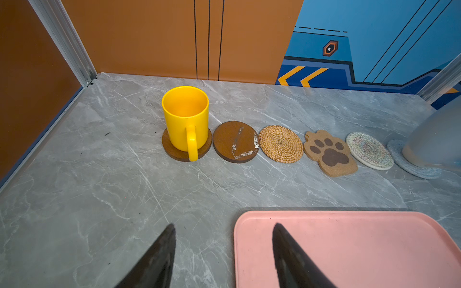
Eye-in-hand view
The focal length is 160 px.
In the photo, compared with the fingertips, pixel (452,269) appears lower.
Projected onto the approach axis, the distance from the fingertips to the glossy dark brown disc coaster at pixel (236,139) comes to 0.270 m.
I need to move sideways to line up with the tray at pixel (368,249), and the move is 0.240 m to the right.
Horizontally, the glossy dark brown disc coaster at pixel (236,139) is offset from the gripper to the right.
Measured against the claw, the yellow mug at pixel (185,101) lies left.
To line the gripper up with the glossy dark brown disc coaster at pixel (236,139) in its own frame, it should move 0.030 m to the right and 0.075 m down.
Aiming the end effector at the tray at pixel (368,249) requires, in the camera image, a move down.
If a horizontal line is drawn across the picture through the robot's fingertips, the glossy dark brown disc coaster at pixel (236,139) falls above it.
